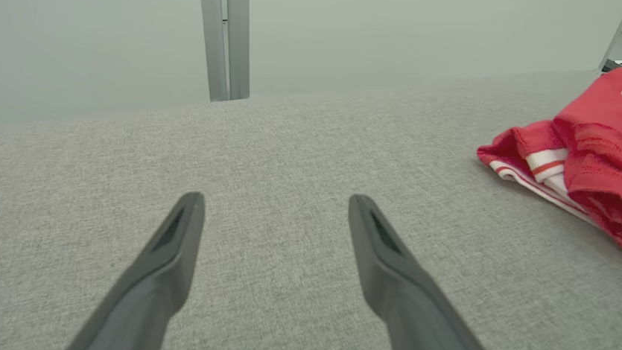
Question: Which is more close to camera, point (176,4) or point (278,191)?
1) point (278,191) 2) point (176,4)
Answer: 1)

Question: How much distance separates the camera from the grey post seen at (217,12)?
1) 472 centimetres 2) 119 centimetres 3) 60 centimetres 4) 237 centimetres
Answer: 3)

Question: Point (31,310) is how far from the camera?
1) 14 centimetres 2) 28 centimetres
Answer: 1)

